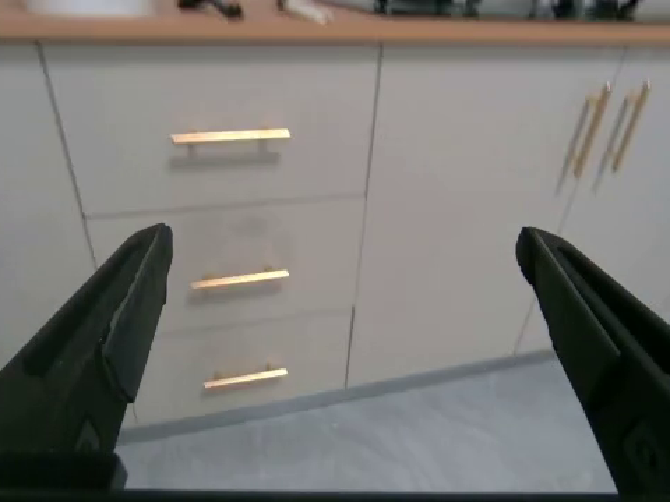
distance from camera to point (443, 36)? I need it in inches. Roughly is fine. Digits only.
23
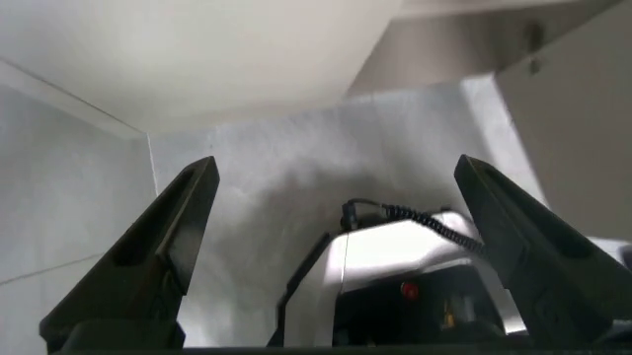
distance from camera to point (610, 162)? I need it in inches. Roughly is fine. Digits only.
22
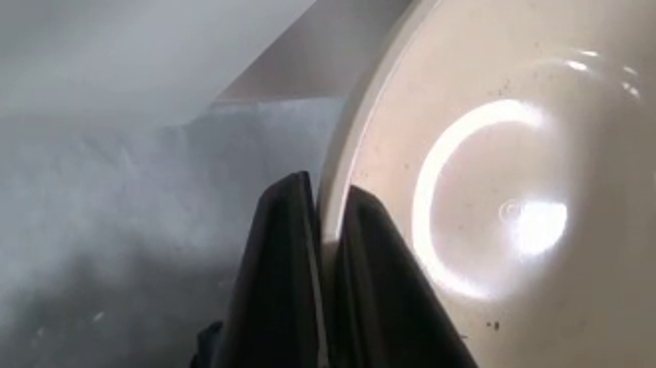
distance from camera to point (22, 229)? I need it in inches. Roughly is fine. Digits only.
26
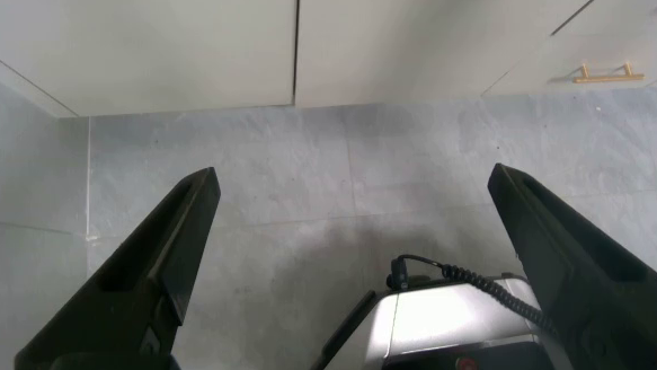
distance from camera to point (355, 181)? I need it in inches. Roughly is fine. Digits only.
32
